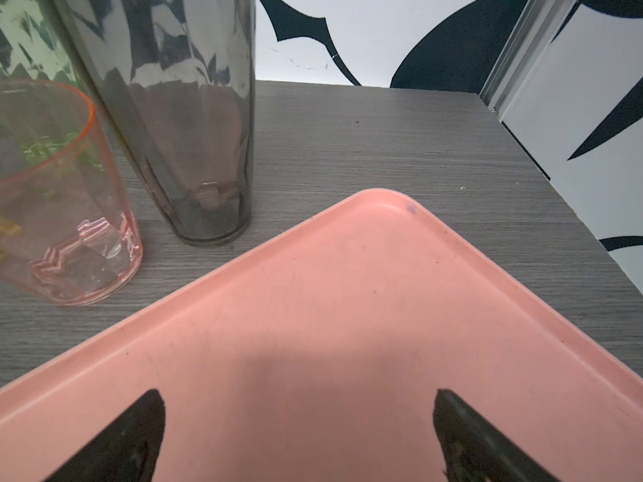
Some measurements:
The spot at (535, 40) has a depth from the camera of 0.363 m.
The spot at (621, 425) has a depth from the camera of 0.159 m.
The spot at (218, 406) has a depth from the camera of 0.136 m.
